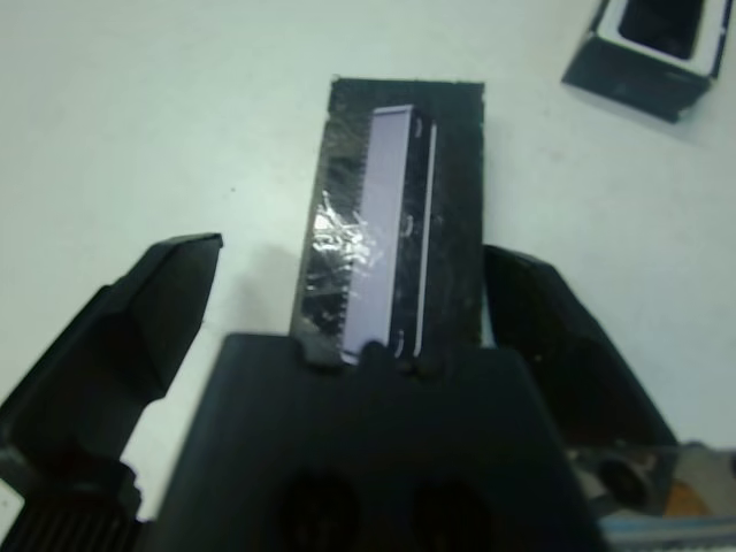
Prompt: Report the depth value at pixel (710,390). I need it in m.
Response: 0.109

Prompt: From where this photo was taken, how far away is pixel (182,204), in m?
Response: 0.144

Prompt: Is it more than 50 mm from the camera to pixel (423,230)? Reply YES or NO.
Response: YES

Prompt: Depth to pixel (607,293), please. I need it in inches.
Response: 4.8

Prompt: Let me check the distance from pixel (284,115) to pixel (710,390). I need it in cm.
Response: 19.2

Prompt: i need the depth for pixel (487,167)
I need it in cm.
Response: 13.8

